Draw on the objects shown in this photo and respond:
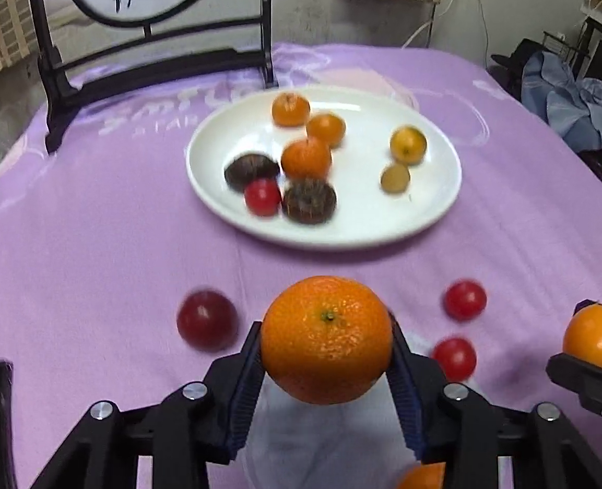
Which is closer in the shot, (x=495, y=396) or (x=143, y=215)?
(x=495, y=396)

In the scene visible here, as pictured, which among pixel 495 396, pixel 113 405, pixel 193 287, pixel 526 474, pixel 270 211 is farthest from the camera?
pixel 270 211

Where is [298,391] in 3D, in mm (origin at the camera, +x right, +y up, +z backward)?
(-1, -49, -99)

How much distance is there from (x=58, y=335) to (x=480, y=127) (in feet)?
1.690

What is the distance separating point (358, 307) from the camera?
0.326 ft

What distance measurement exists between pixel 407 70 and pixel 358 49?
109mm

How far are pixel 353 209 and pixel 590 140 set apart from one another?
948 mm

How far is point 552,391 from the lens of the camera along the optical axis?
161mm

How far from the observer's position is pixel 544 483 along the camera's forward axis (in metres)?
0.037

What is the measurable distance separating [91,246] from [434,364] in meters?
0.277

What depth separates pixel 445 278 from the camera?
8.97 inches

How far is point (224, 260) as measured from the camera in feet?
0.773

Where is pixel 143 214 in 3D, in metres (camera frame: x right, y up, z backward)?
(-0.143, 0.028, -0.265)

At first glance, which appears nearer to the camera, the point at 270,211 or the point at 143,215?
the point at 270,211

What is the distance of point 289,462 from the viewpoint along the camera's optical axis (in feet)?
0.491

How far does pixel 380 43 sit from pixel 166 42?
741mm

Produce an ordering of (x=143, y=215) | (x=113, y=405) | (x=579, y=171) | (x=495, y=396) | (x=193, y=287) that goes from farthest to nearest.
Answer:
(x=579, y=171) → (x=143, y=215) → (x=193, y=287) → (x=495, y=396) → (x=113, y=405)

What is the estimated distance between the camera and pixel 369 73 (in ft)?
1.422

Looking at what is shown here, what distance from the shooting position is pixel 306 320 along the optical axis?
0.317 ft

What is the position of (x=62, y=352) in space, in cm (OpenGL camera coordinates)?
(-17.9, -7.8, -18.1)

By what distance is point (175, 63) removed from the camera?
1.289 feet

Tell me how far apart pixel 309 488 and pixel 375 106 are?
376mm

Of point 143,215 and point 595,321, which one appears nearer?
point 595,321
